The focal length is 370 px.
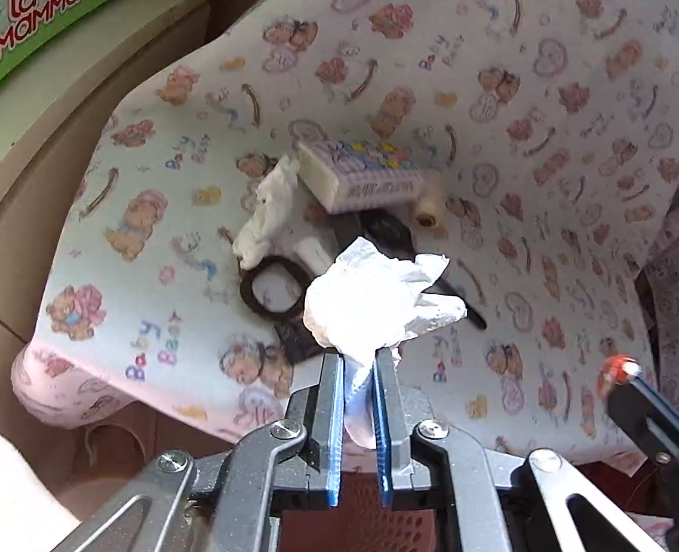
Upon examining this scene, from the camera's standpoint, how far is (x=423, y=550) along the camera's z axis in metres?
0.34

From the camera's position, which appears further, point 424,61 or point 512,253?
point 512,253

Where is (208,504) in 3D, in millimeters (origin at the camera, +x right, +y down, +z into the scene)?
(-29, 49, 64)

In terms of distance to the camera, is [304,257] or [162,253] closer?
[162,253]

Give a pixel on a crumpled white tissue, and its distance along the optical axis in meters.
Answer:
(375, 300), 0.130 meters

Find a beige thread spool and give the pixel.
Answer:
[427,208]

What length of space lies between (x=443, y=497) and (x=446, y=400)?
152 millimetres

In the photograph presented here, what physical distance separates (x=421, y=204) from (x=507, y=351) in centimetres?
12.4

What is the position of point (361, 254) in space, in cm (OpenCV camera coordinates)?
(0.9, -0.8, 14.3)

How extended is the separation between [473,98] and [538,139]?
7.8 cm

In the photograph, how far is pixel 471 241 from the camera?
284mm

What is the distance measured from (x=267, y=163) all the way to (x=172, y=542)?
230 mm

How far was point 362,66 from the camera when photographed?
24.5cm

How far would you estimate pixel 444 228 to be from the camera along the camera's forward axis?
0.28 meters

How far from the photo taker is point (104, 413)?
267 millimetres

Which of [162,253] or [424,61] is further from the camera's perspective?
[424,61]

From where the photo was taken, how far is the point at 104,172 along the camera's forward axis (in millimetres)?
191

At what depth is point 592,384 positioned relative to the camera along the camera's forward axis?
10.40 inches

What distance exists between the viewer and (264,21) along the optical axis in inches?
7.44
